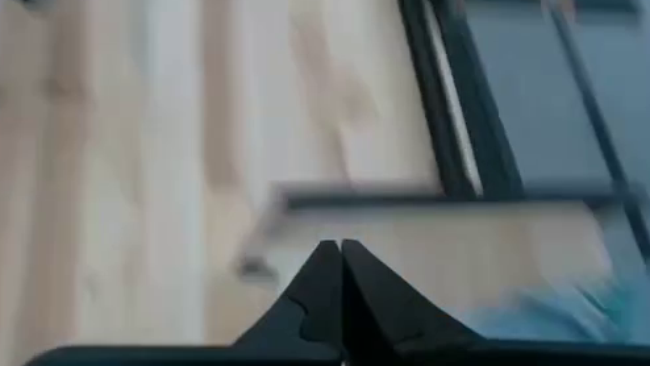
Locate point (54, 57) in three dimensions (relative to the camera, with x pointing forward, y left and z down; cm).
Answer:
(34.1, 22.6, -10.5)

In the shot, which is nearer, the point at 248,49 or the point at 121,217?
the point at 121,217

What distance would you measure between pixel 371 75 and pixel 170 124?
0.20 m

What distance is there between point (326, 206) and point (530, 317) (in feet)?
0.69

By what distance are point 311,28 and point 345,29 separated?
3.7 centimetres

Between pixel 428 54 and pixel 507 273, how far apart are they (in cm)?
23.1

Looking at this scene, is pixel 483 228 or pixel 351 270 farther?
pixel 483 228

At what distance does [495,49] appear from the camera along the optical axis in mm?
493

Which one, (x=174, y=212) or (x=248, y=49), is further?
(x=248, y=49)

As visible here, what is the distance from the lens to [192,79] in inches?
14.65

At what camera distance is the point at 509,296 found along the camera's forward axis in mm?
394

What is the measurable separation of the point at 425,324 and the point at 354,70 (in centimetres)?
38.6

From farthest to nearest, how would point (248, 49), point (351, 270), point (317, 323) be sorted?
point (248, 49), point (351, 270), point (317, 323)

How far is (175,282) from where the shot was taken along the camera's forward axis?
312mm

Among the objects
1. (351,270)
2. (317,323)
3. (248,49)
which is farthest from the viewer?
(248,49)

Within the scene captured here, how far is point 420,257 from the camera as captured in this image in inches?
14.99

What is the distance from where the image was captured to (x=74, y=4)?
361mm

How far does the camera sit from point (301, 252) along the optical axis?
0.35 metres

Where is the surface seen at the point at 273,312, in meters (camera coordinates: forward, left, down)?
(0.067, 0.008, 0.020)

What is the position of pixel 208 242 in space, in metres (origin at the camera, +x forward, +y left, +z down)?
(0.329, 0.092, 0.047)

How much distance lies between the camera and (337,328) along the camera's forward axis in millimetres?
64

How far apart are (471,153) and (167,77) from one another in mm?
297

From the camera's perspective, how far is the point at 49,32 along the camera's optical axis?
1.136 ft
